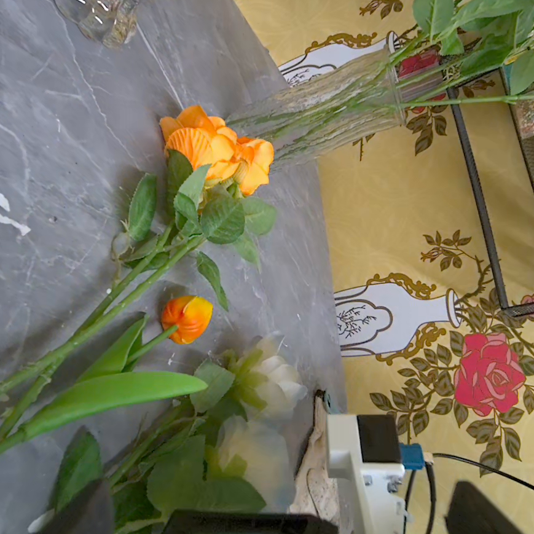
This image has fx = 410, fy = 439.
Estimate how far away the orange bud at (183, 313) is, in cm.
30.8
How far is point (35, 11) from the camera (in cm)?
26.8
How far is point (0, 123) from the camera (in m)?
0.229
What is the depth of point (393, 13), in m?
0.702
